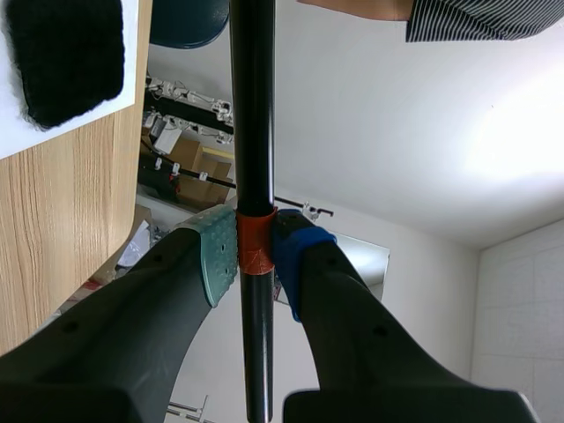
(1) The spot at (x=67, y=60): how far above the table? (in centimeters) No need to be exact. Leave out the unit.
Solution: 9
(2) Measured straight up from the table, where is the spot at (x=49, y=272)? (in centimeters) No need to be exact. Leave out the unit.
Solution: 0
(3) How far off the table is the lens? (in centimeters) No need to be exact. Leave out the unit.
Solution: 25
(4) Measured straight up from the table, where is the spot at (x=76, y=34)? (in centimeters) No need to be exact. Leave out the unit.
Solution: 9
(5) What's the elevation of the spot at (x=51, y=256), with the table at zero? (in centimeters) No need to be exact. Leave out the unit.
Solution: 0
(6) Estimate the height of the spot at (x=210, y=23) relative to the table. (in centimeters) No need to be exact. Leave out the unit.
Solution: 5
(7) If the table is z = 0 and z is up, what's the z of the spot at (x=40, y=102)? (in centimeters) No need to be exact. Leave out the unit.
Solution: 9
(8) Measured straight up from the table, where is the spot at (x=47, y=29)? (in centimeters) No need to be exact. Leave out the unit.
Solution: 9
